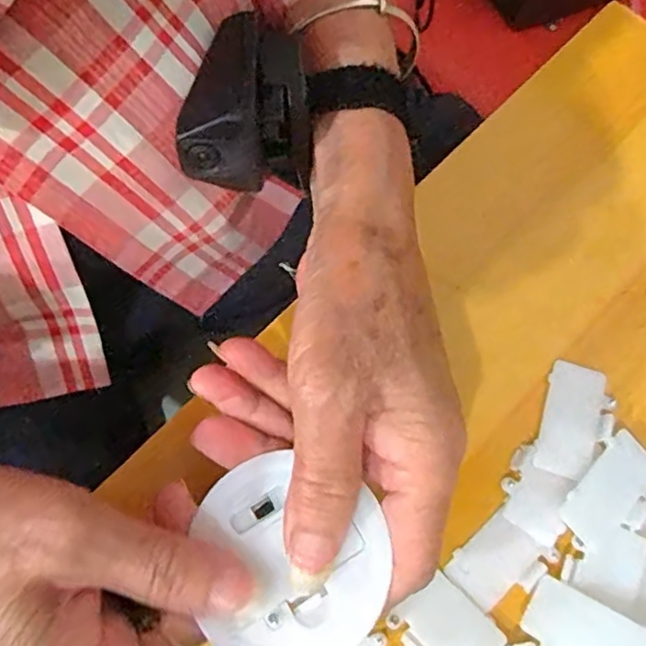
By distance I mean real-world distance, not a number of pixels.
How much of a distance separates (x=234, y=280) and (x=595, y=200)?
179mm

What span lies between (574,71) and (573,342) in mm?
142

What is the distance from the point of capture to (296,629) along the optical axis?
19.6 cm

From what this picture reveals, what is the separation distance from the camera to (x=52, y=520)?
0.178 metres

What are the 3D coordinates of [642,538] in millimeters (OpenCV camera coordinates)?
(125, 84, 243)

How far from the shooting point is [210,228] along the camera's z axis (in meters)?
0.283

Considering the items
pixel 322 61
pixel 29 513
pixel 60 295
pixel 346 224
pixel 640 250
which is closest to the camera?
pixel 29 513

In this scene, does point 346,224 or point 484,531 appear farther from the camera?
point 484,531

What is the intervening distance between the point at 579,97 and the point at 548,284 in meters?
0.101

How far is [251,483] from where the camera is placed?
0.706 ft

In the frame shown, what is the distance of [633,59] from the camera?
0.317 metres

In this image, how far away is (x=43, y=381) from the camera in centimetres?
29.2

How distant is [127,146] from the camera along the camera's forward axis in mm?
237

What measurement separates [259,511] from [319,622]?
0.135 feet

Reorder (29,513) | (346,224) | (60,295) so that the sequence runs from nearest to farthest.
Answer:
(29,513) → (346,224) → (60,295)

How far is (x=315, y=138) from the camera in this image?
227 millimetres

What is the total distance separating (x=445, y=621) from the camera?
0.774ft

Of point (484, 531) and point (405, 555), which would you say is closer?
point (405, 555)

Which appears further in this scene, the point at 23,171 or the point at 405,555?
the point at 23,171

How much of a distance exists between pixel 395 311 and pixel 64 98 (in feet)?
0.442

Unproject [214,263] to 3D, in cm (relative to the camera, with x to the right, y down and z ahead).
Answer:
(-5.2, -2.8, 30.4)

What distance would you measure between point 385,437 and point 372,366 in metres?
0.024

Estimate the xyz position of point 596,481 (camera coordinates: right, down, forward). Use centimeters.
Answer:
(10.9, 6.3, 24.8)
